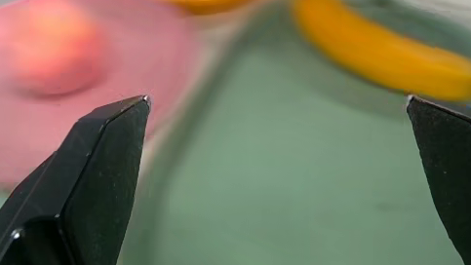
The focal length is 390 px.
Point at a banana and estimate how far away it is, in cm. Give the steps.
Position in the image: (396, 61)
Opposite edges: (371, 81), (396, 33)
Size in pixels = √((396 − 371)² + (81 − 33)²) = 54 px
Actual size ≈ 3.7 cm
Depth = focal length × actual size / size in pixels = 390 × 3.7 / 54 = 26.7 cm
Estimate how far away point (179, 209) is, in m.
0.213
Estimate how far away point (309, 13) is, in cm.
29.7
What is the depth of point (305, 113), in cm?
26.1
